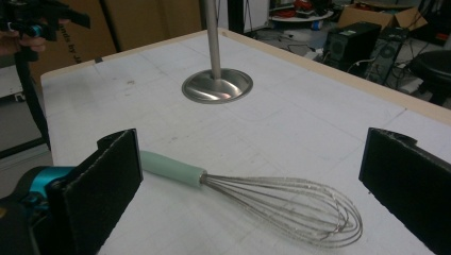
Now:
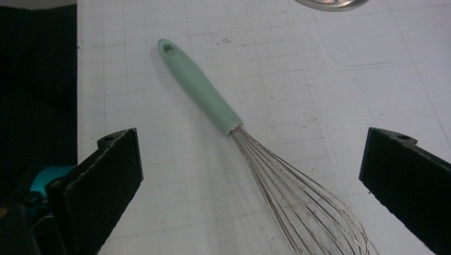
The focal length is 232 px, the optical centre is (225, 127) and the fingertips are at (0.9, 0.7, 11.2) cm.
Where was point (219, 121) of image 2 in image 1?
[189, 177]
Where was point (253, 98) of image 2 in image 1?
[208, 160]
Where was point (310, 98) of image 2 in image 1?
[246, 145]
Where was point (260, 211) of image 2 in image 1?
[253, 230]
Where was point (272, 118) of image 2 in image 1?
[228, 166]
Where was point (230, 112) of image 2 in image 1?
[193, 167]
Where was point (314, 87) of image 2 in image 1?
[246, 138]
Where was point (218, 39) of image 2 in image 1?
[169, 139]
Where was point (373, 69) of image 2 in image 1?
[275, 116]
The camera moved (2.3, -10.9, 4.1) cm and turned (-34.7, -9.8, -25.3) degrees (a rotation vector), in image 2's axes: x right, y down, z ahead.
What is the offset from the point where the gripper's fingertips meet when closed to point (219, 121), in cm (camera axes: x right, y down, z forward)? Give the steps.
Match in image 1: (189, 177)
Lens distortion: small
With the camera's turn undone = (189, 177) rotated by (34.7, 9.8, 25.3) degrees = (242, 23)
Disparity in y = 23 - 121 = -98 px
Pixels from centre = 23 - 127 = -104 px
Depth = (focal length × move down - pixels from centre × move ahead) / disparity = (232 × (-10.9) - (-104) × 4.1) / (-98) = (-2528.8 - (-426.4)) / (-98) = -2102.4 / (-98) = 21.5 cm
Right of the camera = (x - centre x) × depth / focal length = (219 - 225) × 21.5 / 232 = -0.6 cm
Down from the camera = (y - centre y) × depth / focal length = (121 - 127) × 21.5 / 232 = -0.6 cm
Offset = (right, down, depth) - fingertips = (-0.6, -0.6, 21.5) - (0.9, 0.7, 11.2) = (-1.5, -1.3, 10.3) cm
Between the fingers? no
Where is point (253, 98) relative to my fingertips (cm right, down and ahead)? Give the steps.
Match in image 1: (208, 160)
Lens distortion: small
With the camera's turn undone = (208, 160) rotated by (34.7, 9.8, 25.3) degrees = (268, 13)
Disparity in y = 13 - 98 = -85 px
Pixels from centre = 13 - 127 = -114 px
Depth = (focal length × move down - pixels from centre × move ahead) / disparity = (232 × (-10.9) - (-114) × 4.1) / (-85) = (-2528.8 - (-467.4)) / (-85) = -2061.4 / (-85) = 24.3 cm
Right of the camera = (x - centre x) × depth / focal length = (253 - 225) × 24.3 / 232 = 2.9 cm
Down from the camera = (y - centre y) × depth / focal length = (98 - 127) × 24.3 / 232 = -3.0 cm
Offset = (right, down, depth) - fingertips = (2.9, -3.0, 24.3) - (0.9, 0.7, 11.2) = (2.0, -3.7, 13.1) cm
Between the fingers? no
